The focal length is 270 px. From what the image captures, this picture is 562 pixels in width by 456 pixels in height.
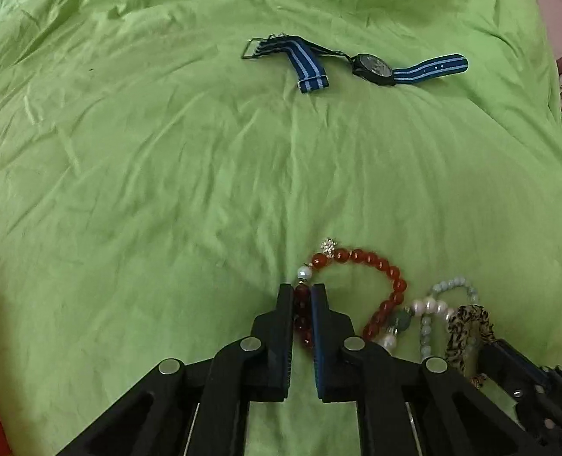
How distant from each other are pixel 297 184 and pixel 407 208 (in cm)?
7.1

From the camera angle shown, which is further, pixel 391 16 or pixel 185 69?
pixel 391 16

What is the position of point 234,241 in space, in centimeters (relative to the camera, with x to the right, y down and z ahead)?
(-2.2, 0.6, 12.2)

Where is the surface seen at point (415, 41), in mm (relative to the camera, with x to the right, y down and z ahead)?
(155, -223, 226)

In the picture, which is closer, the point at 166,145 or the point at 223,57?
the point at 166,145

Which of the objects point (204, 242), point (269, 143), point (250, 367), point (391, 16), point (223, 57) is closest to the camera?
point (250, 367)

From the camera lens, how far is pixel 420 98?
20.4cm

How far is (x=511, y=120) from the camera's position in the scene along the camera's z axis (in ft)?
0.657

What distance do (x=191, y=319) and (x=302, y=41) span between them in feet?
0.691

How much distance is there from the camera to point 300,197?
0.137 meters

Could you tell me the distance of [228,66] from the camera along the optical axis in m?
0.169

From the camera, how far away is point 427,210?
0.503ft

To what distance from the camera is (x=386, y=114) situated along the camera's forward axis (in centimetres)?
18.4

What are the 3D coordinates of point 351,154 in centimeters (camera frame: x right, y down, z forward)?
(4.3, -4.6, 15.7)

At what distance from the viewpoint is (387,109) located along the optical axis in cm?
18.7

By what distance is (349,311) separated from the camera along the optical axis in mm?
121

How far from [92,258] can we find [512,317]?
0.873 feet

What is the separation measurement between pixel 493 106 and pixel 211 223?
319 millimetres

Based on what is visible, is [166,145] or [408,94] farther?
[408,94]

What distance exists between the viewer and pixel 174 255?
0.114 metres

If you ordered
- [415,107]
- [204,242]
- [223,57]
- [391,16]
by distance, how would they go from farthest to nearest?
1. [391,16]
2. [415,107]
3. [223,57]
4. [204,242]

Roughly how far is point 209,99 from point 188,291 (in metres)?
0.118

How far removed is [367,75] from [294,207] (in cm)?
16.1
